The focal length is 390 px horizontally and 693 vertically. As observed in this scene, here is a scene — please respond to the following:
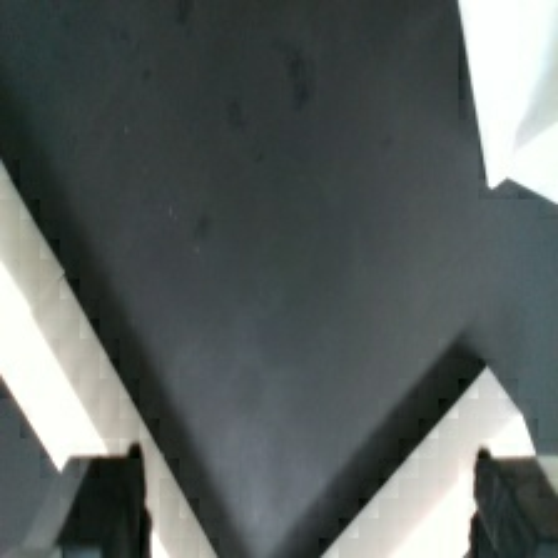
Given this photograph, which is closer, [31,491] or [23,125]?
[23,125]

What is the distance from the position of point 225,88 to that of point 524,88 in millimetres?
137

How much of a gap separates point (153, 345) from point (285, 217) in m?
0.075

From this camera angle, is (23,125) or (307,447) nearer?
(23,125)

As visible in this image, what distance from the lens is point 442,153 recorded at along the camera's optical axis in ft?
0.616

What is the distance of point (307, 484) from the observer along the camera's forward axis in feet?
0.700

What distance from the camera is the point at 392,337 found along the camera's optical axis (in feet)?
0.663

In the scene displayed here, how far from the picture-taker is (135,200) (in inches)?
7.27

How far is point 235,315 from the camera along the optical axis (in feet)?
0.643

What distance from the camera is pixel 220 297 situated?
19.4cm

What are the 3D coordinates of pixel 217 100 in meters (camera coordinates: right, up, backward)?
(-0.030, 0.045, -0.179)

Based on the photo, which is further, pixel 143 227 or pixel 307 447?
pixel 307 447

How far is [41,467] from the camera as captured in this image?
20.4 cm

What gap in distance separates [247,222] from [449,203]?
0.098 metres

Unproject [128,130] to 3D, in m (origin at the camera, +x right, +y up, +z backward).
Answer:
(-0.070, 0.037, -0.179)

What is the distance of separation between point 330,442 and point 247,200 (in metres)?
0.085

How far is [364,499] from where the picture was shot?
0.711 feet

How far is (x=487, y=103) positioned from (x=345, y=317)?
0.282ft

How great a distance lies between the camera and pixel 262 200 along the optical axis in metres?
0.187

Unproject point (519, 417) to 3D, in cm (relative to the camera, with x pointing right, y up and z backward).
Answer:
(10.7, -3.6, -17.8)

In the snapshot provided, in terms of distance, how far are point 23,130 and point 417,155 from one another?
0.181 m
